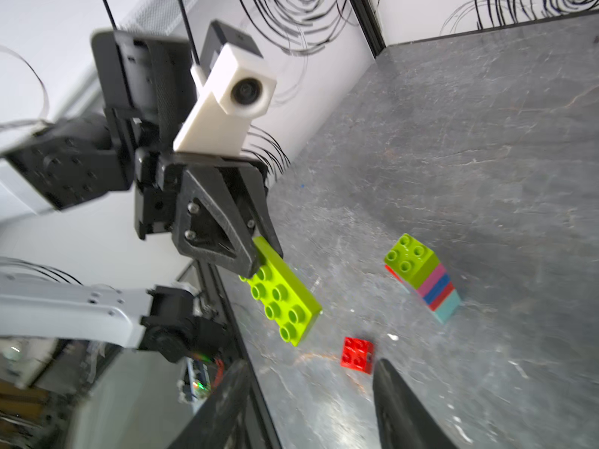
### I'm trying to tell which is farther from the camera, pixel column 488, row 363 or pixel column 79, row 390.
pixel column 79, row 390

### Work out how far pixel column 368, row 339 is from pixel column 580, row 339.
193 mm

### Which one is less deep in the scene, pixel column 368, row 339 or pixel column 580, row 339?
pixel column 580, row 339

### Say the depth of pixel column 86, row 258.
617 mm

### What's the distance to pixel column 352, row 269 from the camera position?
383 mm

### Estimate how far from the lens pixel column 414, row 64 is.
548 mm

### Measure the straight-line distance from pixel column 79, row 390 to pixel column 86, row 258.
422 mm

